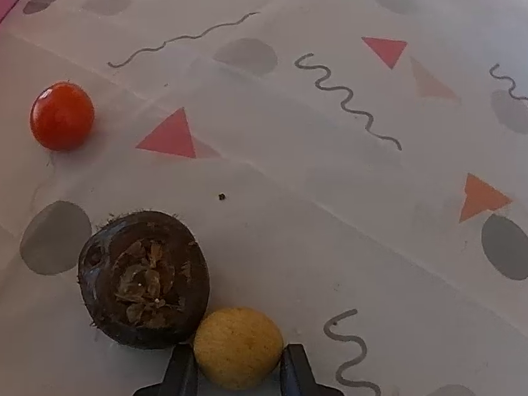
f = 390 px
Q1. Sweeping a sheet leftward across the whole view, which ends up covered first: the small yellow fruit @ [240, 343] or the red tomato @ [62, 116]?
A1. The small yellow fruit

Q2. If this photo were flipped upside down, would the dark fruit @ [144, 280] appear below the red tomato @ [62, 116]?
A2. No

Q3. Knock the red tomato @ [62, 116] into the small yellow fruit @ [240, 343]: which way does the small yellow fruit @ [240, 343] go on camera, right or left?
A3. Right

